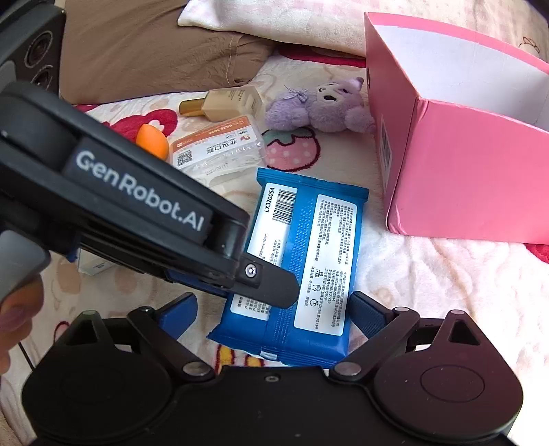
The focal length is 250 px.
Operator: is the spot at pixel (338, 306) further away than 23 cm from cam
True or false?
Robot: false
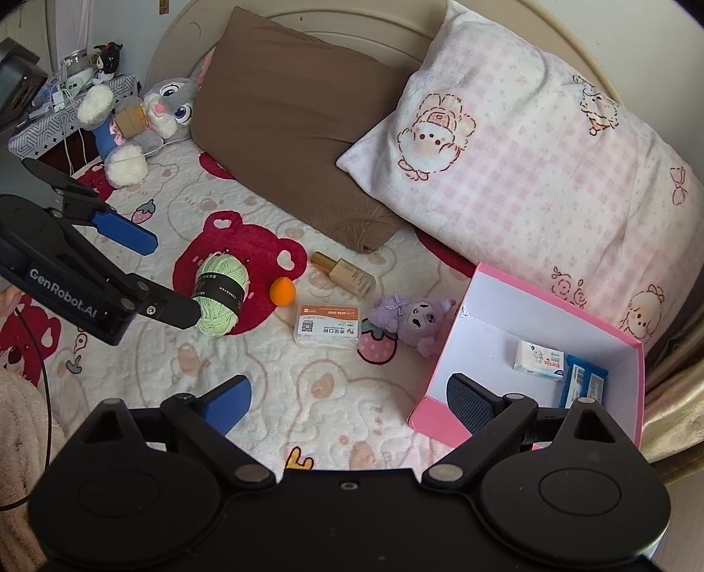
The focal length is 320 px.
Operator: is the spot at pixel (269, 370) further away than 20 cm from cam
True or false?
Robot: true
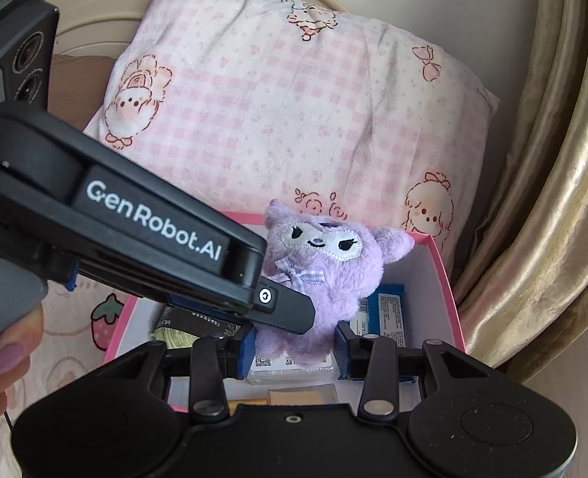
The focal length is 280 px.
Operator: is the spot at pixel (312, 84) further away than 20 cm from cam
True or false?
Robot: true
